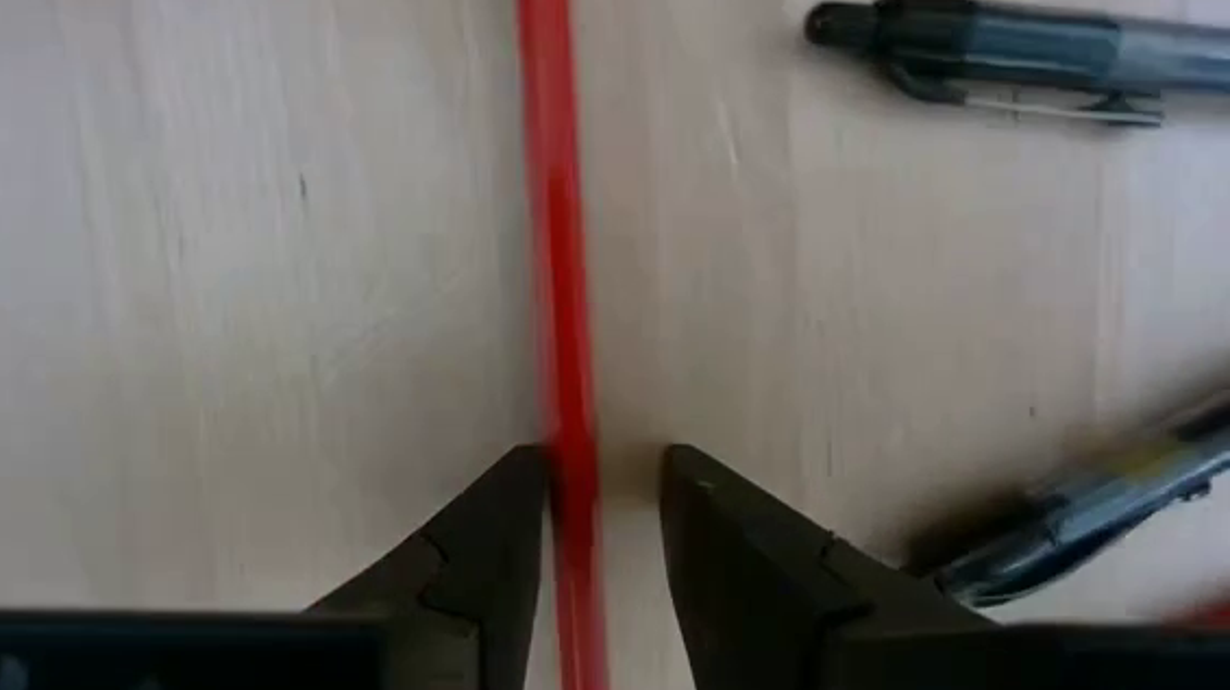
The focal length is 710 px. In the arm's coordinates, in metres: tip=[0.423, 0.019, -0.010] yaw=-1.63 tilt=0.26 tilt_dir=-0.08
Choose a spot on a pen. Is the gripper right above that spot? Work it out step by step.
Pen: at (937, 40)
Going straight down, the gripper lands at: (604, 476)
Gap right in the picture ≈ 0.043 m
Gap up in the picture ≈ 0.062 m
Picture right, in the arm's axes = (cos(yaw), sin(yaw)) = (cos(-1.63), sin(-1.63)) = (-0.059, -0.998)
Picture up, in the arm's axes = (-sin(yaw), cos(yaw)) = (0.998, -0.059)
Move = gap right × picture right + gap up × picture up = 0.043 × (-0.059, -0.998) + 0.062 × (0.998, -0.059) = (0.059, -0.047) m
Goal = tip + move = (0.423, 0.019) + (0.059, -0.047) = (0.482, -0.028) m
Distance to move = √(0.059² + (-0.047)²) = 0.075 m
Lined up (within 0.02 m)? 0.075 ≥ 0.02, so no
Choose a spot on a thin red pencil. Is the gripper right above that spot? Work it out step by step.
Thin red pencil: at (545, 7)
Going straight down, the gripper lands at: (604, 476)
Gap right in the picture ≈ -0.009 m
Gap up in the picture ≈ 0.068 m
Picture right, in the arm's axes = (cos(yaw), sin(yaw)) = (cos(-1.63), sin(-1.63)) = (-0.059, -0.998)
Picture up, in the arm's axes = (-sin(yaw), cos(yaw)) = (0.998, -0.059)
Move = gap right × picture right + gap up × picture up = -0.009 × (-0.059, -0.998) + 0.068 × (0.998, -0.059) = (0.068, 0.005) m
Goal = tip + move = (0.423, 0.019) + (0.068, 0.005) = (0.491, 0.024) m
Distance to move = √(0.068² + 0.005²) = 0.068 m
Lined up (within 0.02 m)? 0.068 ≥ 0.02, so no
